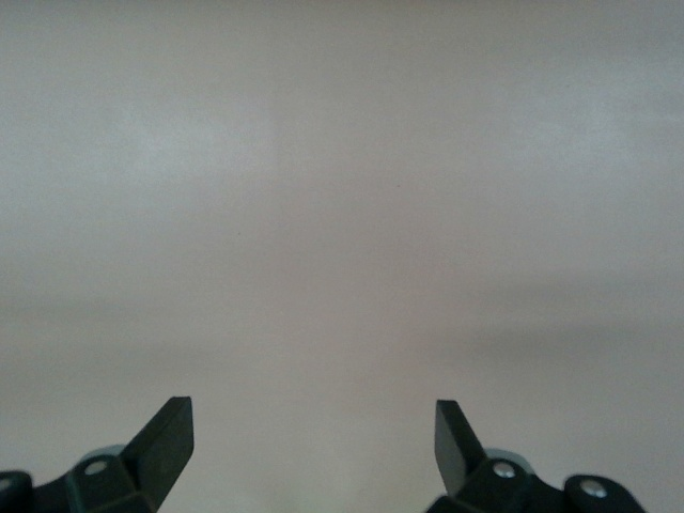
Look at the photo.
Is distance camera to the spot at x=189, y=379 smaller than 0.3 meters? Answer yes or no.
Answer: No.
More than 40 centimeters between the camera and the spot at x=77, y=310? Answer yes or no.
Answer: Yes.
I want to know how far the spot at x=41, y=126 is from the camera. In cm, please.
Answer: Around 55.1 centimeters.
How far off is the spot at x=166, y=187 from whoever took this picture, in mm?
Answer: Around 557 millimeters.
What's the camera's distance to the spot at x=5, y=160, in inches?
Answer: Around 22.1 inches.
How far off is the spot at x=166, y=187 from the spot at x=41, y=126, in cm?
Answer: Around 18.6 centimeters.
